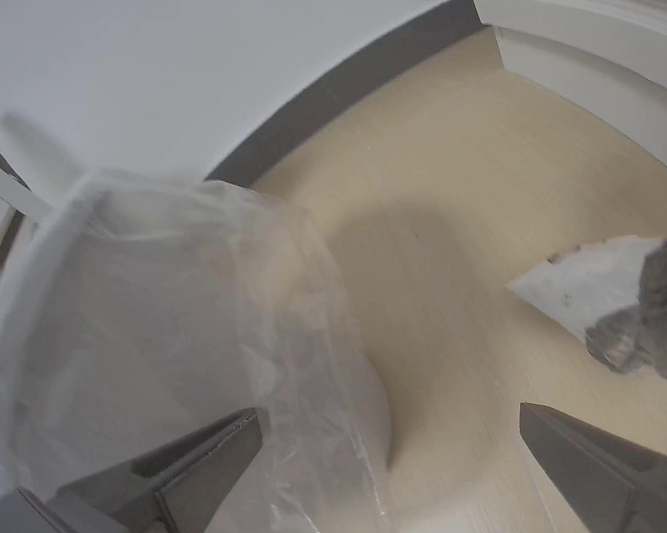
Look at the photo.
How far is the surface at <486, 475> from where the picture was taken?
14.8cm
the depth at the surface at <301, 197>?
46.6cm
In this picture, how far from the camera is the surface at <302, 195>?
46.6cm
